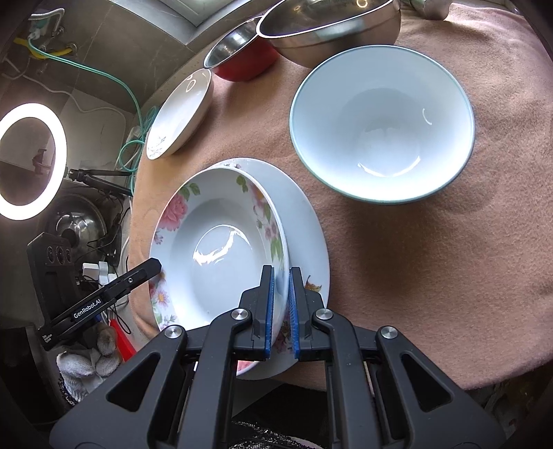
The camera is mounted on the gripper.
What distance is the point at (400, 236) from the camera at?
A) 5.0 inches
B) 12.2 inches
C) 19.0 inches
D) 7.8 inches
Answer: A
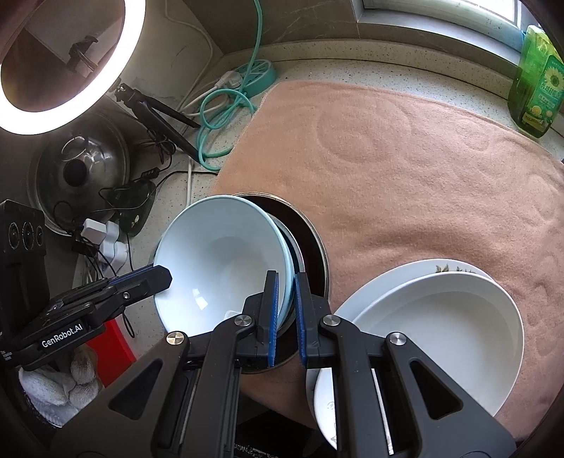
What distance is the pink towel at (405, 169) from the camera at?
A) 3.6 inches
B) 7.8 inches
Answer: B
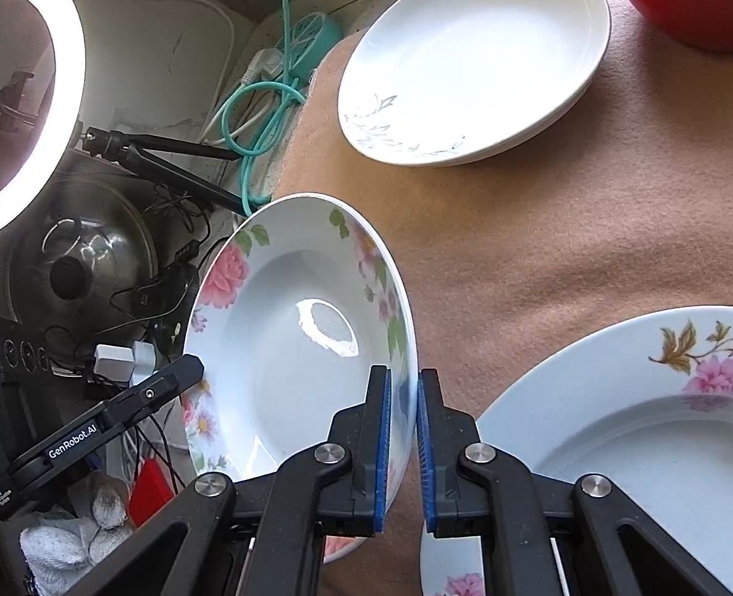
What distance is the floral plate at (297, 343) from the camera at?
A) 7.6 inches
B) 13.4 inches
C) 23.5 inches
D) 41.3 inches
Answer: A
